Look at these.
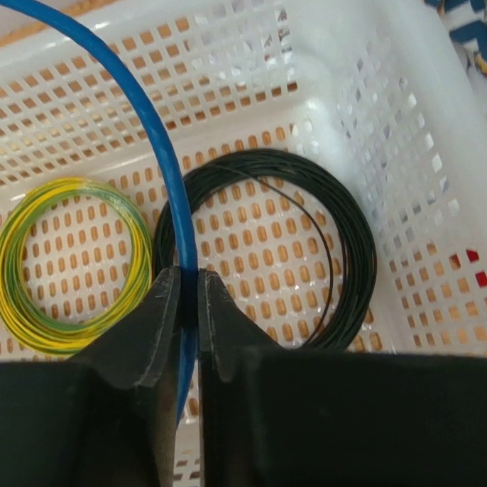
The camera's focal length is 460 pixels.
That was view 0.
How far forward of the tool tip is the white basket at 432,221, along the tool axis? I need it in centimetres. 5.6 centimetres
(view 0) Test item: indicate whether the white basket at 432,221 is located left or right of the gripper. right
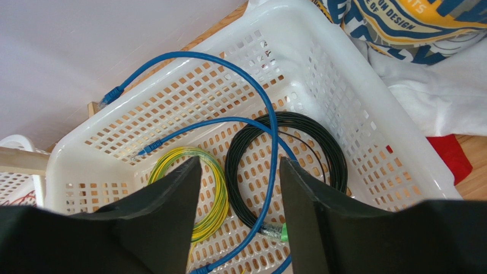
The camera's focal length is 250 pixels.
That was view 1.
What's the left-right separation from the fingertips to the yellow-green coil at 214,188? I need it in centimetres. left by 3.2 centimetres
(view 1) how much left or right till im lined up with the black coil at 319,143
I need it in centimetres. right by 8.8 centimetres
